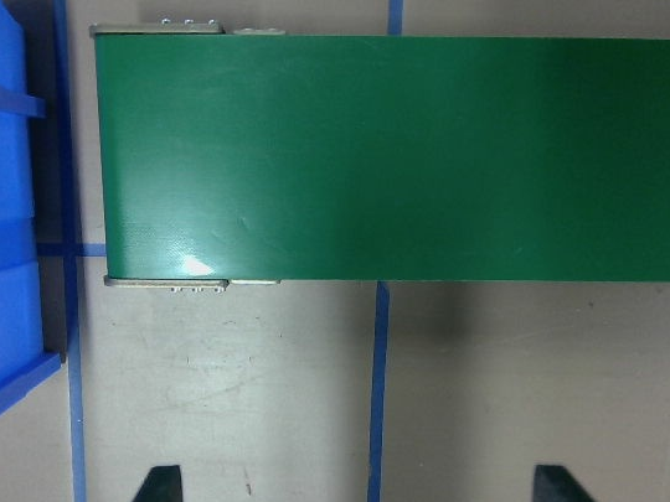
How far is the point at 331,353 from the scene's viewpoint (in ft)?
1.466

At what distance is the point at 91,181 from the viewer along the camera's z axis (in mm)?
425

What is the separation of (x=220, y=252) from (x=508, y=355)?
0.239 metres

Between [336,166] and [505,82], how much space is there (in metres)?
0.114

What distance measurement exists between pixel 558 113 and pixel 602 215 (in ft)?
0.228

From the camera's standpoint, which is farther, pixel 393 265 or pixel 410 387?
pixel 410 387

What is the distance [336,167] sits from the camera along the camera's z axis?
0.360m

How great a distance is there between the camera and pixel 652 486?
46.8 cm

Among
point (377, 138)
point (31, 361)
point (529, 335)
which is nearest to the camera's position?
point (377, 138)

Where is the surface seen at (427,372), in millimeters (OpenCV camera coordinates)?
(72, 96, 451)

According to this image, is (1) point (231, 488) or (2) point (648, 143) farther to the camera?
(1) point (231, 488)

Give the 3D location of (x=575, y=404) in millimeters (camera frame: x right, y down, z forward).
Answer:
(190, 122, 457)

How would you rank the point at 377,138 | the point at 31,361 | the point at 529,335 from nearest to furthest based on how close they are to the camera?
1. the point at 377,138
2. the point at 31,361
3. the point at 529,335

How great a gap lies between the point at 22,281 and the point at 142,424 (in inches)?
5.64

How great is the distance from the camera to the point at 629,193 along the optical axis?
14.45 inches

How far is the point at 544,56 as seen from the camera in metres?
0.355

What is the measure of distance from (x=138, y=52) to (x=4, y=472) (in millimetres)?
352

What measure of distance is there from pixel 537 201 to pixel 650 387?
20.6 cm

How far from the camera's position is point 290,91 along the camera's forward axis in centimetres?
35.4

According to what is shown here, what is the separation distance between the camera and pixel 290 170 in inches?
14.17

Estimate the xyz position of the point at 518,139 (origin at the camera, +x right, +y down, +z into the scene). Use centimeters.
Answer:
(11.3, -6.9, 36.1)

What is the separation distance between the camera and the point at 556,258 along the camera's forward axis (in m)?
0.370

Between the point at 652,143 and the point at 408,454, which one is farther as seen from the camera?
the point at 408,454
